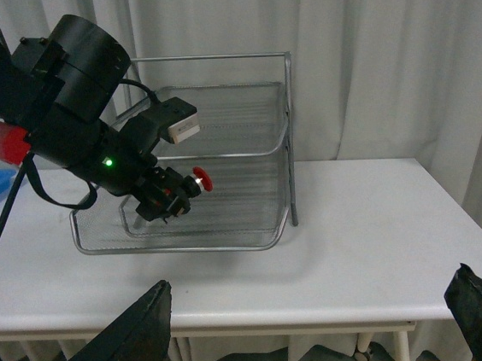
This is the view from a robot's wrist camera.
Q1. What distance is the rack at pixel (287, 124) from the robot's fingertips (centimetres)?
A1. Around 41.6 cm.

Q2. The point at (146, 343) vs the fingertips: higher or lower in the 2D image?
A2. Lower.

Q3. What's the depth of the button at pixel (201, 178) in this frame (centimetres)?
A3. Around 41.5 cm.

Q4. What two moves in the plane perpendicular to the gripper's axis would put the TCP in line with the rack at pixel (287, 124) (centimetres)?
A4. Right 1.8 cm, then down 7.5 cm.

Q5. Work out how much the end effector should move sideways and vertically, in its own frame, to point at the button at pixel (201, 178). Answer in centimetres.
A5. Left 9.1 cm, then down 11.0 cm.

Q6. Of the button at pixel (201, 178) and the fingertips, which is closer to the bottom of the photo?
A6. The fingertips.

